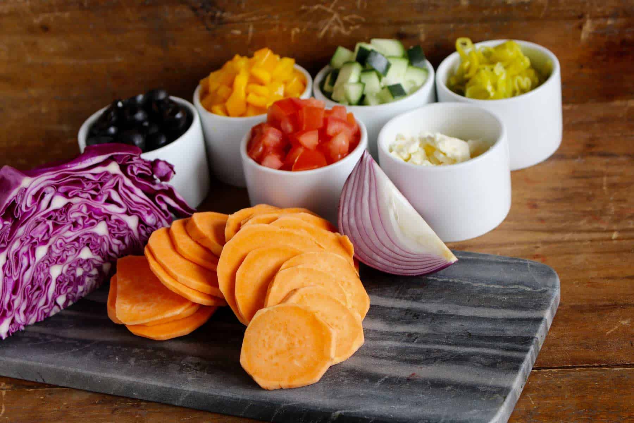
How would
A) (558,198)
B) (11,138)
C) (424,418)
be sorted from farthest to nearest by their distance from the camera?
(11,138)
(558,198)
(424,418)

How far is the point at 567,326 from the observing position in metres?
1.68

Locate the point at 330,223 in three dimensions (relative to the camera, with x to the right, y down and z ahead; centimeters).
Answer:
(4, 4, 191)

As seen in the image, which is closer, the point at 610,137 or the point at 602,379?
the point at 602,379

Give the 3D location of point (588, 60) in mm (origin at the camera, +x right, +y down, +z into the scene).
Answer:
(1020, -566, 2461)

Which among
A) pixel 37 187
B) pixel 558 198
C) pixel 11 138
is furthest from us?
pixel 11 138

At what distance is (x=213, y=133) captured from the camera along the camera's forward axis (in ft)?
7.63

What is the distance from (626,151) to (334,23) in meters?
1.13

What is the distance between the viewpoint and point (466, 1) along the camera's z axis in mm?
2354

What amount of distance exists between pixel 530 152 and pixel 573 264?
528 millimetres

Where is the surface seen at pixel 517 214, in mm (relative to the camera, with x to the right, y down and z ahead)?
(640, 11, 2086)

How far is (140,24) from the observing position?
96.2 inches

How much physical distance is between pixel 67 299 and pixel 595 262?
5.04 feet

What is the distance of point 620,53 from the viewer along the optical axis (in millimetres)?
2428

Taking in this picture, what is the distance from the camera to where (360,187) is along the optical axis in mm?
1864

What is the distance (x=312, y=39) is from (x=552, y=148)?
959mm

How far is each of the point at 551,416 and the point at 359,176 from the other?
2.63 feet

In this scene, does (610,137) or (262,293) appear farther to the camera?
(610,137)

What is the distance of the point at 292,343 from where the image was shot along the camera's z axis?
1569mm

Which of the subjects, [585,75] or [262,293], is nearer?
[262,293]

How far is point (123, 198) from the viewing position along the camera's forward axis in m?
1.94

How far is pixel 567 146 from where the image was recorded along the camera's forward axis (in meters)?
2.34

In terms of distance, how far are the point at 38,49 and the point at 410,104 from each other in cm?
144
